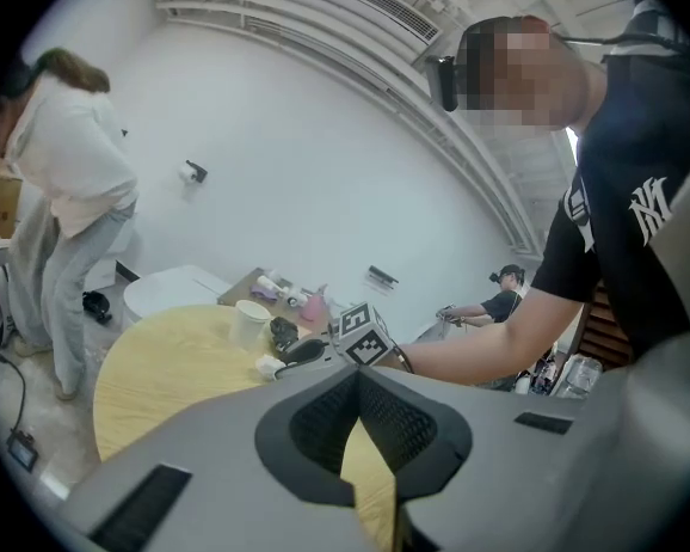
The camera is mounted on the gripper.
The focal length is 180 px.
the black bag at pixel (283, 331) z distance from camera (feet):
1.4
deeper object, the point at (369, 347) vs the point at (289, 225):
point at (289, 225)
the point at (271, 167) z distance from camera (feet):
3.8
